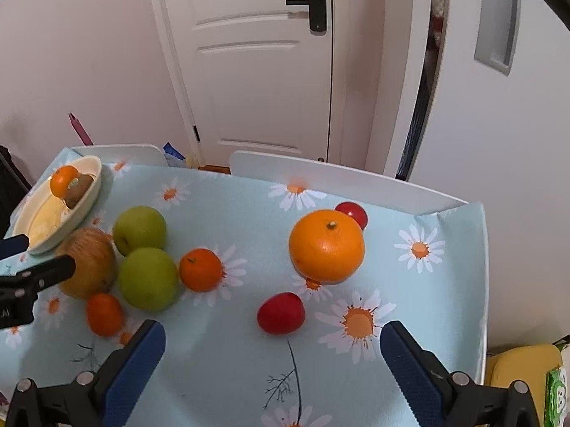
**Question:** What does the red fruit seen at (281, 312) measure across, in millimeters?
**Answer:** 36 millimeters or so.

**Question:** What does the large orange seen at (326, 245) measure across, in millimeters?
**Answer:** 59 millimeters or so.

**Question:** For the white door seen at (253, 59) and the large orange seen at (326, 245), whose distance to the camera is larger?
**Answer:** The white door is the farther one.

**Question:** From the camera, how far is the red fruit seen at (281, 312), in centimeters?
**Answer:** Roughly 17.5 centimeters.

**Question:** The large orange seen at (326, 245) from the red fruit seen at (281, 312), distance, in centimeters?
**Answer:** Around 5.8 centimeters, point to point.

